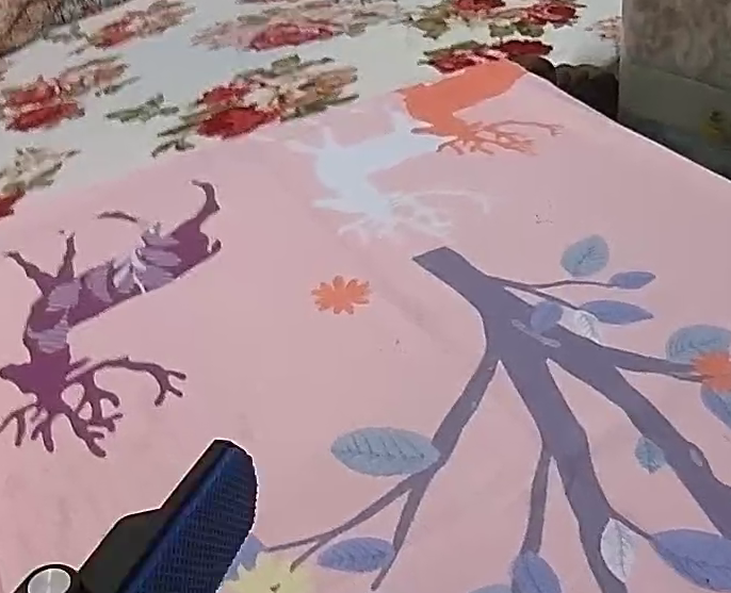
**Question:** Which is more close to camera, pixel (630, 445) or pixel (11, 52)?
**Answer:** pixel (630, 445)

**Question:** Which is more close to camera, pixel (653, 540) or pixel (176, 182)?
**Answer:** pixel (653, 540)

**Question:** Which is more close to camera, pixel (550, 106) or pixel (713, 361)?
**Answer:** pixel (713, 361)

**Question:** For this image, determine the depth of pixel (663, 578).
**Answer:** 0.217 m

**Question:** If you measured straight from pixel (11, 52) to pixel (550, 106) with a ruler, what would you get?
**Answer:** 1.176 m

